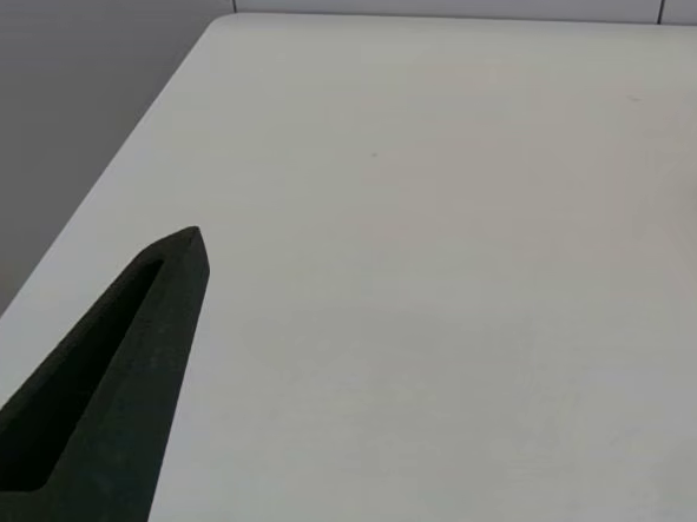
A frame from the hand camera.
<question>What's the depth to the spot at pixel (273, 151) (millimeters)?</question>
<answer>533 mm</answer>
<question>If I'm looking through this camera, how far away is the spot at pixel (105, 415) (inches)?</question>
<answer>3.4 in</answer>
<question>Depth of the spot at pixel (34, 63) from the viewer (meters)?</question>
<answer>0.802 m</answer>
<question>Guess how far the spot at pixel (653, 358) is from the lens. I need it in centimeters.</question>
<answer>36.6 cm</answer>
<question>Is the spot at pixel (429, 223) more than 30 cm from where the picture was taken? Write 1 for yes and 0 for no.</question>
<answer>1</answer>
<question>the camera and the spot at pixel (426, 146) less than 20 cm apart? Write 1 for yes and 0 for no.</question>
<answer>0</answer>
